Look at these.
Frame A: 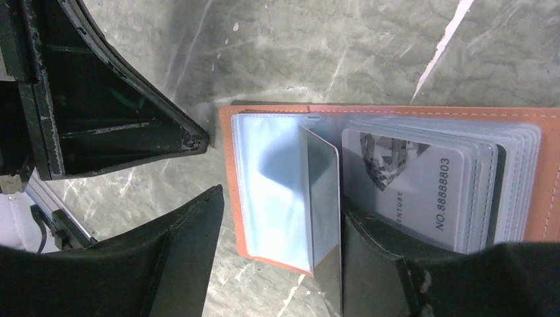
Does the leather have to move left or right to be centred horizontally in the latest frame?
Left
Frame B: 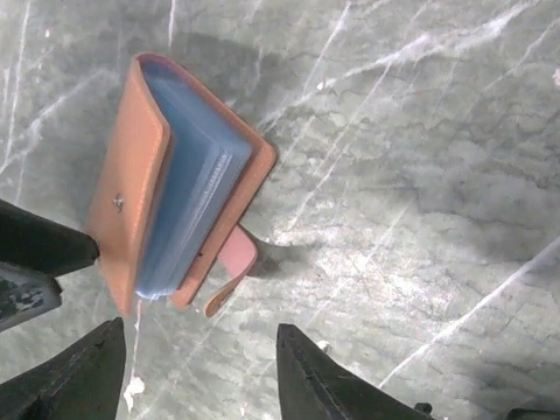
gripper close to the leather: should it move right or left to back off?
Right
